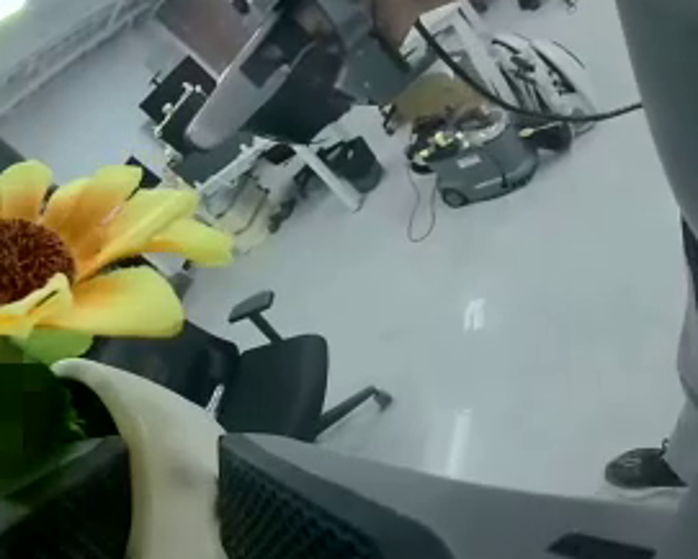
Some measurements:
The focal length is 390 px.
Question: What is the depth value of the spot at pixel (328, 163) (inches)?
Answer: About 89.1 in from the camera.

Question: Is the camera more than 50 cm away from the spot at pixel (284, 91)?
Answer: No.

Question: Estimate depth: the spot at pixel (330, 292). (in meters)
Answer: Close to 1.960 m.

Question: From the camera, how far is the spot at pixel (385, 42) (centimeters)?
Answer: Approximately 26.3 cm.

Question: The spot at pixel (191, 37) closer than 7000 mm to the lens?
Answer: Yes.

